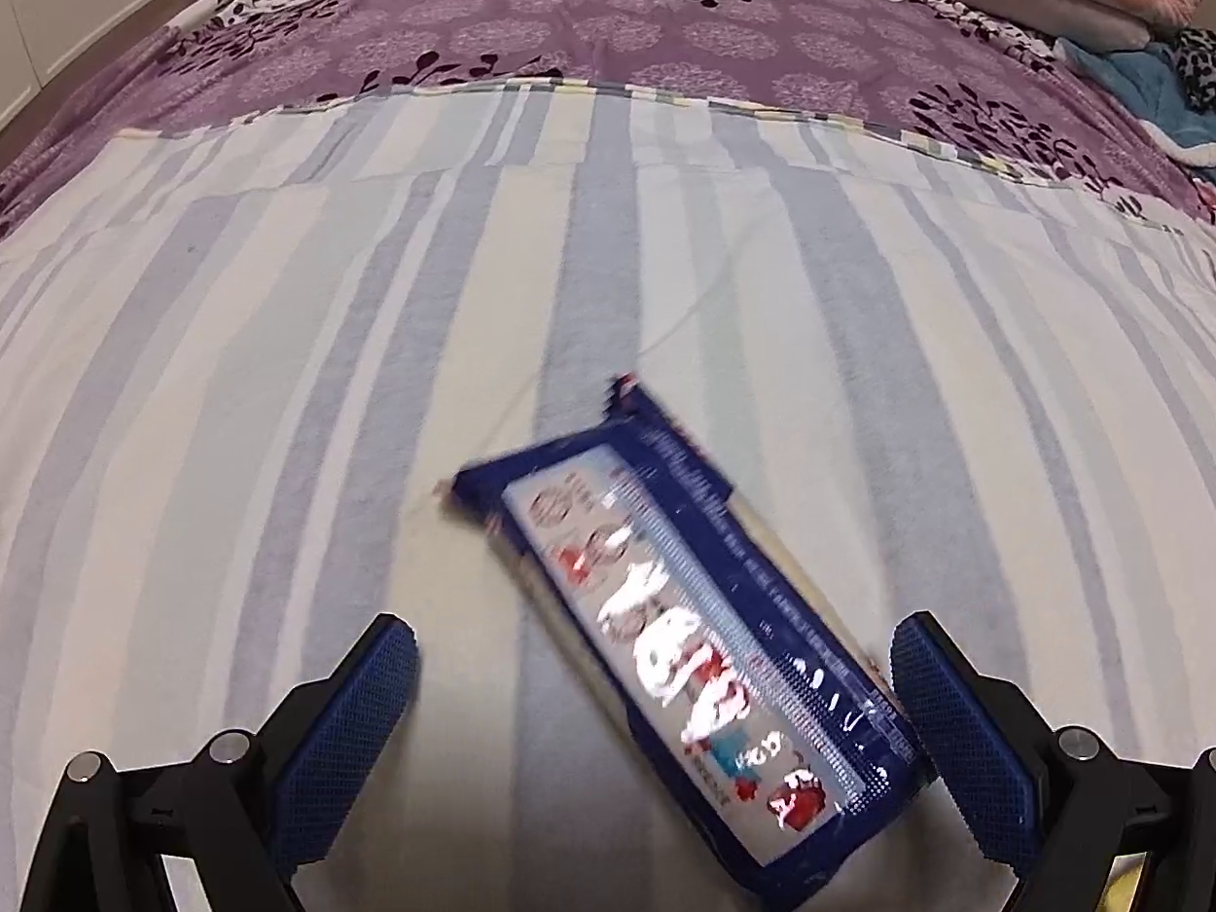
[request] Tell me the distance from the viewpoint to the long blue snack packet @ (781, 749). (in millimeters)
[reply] Looks like 95 mm.
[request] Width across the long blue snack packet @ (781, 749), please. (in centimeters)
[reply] I'd say 4 cm.
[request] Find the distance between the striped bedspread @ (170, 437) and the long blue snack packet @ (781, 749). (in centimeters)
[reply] About 19 cm apart.
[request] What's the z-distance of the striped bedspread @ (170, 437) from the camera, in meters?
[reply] Its depth is about 0.14 m.
